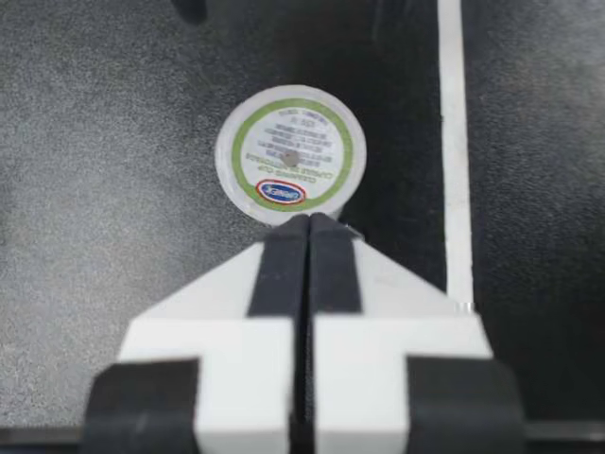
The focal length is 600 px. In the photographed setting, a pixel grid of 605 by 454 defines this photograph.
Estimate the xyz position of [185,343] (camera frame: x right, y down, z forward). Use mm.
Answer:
(-13, 12, 68)

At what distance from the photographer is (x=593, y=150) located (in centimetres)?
22.7

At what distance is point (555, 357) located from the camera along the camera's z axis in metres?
0.21

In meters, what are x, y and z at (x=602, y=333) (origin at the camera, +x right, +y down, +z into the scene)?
(0.105, 0.034, 0.208)

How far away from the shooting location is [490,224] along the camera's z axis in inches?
8.77

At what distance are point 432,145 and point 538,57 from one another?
5.7 centimetres

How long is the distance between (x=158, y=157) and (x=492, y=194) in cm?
13.1

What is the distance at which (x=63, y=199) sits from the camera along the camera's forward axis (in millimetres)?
241

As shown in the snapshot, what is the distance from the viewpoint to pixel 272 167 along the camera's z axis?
206 mm

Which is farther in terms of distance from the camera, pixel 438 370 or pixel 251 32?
pixel 251 32

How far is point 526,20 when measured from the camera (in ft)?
0.80

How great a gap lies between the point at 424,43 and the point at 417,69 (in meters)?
0.01

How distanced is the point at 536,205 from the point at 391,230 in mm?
54

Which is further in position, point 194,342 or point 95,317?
point 95,317

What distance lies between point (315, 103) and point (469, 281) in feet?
0.28

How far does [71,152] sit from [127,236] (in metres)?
0.05

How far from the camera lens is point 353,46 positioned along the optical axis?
0.25 metres

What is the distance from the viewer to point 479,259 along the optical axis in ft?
0.72

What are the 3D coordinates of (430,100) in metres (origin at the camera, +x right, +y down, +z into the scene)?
(0.052, -0.053, 0.238)

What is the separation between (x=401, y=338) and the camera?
6.8cm

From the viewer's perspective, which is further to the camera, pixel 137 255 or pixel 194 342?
pixel 137 255
